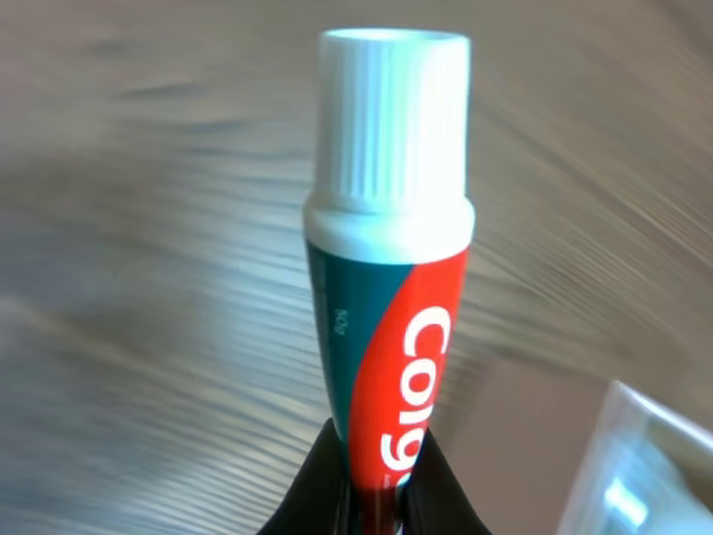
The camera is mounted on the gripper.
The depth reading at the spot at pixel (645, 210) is 34 cm.
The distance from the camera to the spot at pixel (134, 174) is 22 cm.
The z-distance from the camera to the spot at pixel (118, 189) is 22 cm.
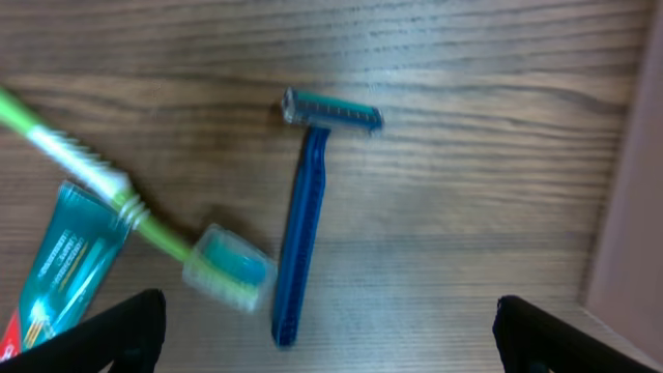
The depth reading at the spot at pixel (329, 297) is 16 cm.
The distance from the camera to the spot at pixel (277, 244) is 15 cm.
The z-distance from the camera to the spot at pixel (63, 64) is 13 cm.
